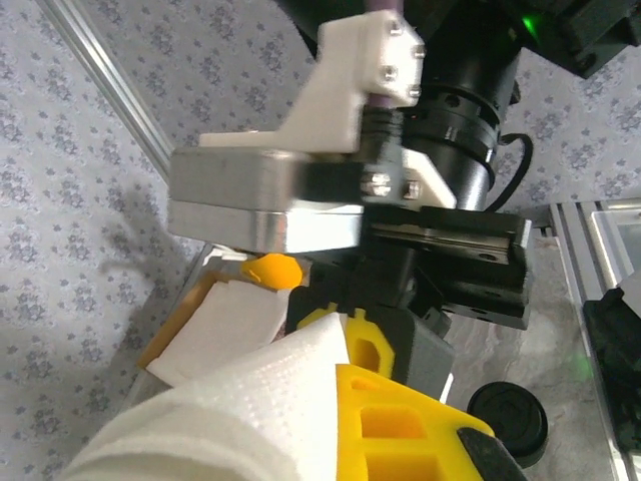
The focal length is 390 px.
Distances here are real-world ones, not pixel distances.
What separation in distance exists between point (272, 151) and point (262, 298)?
25.19 inches

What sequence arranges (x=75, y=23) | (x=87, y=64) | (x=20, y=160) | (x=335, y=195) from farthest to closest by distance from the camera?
1. (x=87, y=64)
2. (x=75, y=23)
3. (x=20, y=160)
4. (x=335, y=195)

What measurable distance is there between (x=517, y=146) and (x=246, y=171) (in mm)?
672

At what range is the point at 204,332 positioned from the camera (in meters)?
0.708

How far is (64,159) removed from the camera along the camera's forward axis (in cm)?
62.7

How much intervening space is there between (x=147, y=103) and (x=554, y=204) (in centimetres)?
78.3

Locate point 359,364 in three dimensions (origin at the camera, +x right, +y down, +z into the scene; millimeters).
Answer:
(12, 42, 134)

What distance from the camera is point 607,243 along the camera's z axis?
2.070ft

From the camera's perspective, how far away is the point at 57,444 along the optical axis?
23.43 inches

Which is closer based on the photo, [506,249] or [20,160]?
[506,249]

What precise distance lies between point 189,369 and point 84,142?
0.423 m

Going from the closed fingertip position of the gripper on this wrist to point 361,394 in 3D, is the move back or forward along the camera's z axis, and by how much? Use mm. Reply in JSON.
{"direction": "back", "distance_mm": 19}

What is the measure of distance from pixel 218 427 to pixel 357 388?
32 millimetres

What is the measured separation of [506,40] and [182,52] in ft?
2.028

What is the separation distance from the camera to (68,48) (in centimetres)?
64.1

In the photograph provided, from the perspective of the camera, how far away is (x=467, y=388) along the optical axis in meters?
0.541

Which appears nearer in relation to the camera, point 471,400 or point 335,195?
point 335,195

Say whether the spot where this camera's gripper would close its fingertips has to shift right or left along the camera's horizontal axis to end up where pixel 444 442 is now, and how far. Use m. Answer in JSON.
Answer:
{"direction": "right", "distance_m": 0.017}

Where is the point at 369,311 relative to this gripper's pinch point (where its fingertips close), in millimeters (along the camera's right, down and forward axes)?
(13, -11, 40)

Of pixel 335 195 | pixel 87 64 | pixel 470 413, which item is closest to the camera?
pixel 335 195

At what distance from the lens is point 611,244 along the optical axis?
0.627 metres

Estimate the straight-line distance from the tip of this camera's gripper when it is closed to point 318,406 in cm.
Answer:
2.5

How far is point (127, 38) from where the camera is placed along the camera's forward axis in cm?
64.9

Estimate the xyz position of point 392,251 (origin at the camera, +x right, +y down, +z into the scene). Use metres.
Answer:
(0.023, 0.003, 0.134)

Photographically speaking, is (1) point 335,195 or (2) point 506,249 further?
(2) point 506,249

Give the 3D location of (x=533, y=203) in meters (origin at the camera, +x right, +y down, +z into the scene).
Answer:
(0.388, -0.069, 0.729)

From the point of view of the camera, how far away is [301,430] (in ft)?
0.202
